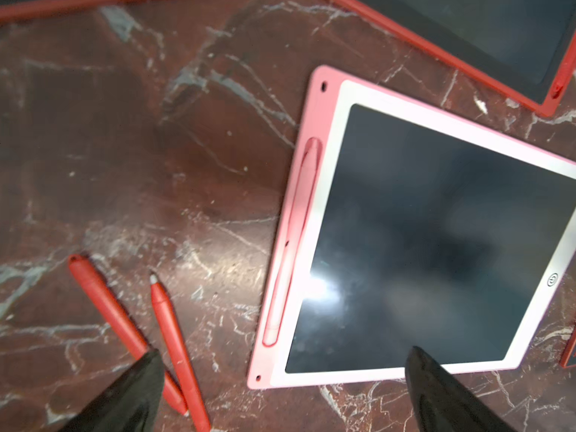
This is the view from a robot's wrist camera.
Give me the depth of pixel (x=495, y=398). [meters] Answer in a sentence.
From the lens, pixel (x=495, y=398) is about 0.277 m away.

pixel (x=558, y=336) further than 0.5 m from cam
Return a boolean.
False

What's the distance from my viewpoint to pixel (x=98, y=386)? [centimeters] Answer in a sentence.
The distance from the camera to pixel (x=98, y=386) is 14.0 cm.

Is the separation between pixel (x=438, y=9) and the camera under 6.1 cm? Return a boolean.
False

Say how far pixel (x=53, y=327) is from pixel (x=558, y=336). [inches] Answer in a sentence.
The vector from pixel (x=53, y=327) to pixel (x=558, y=336) has a length of 17.7 in.

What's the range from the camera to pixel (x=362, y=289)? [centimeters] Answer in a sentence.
The camera is separated from pixel (x=362, y=289) by 17.2 cm.

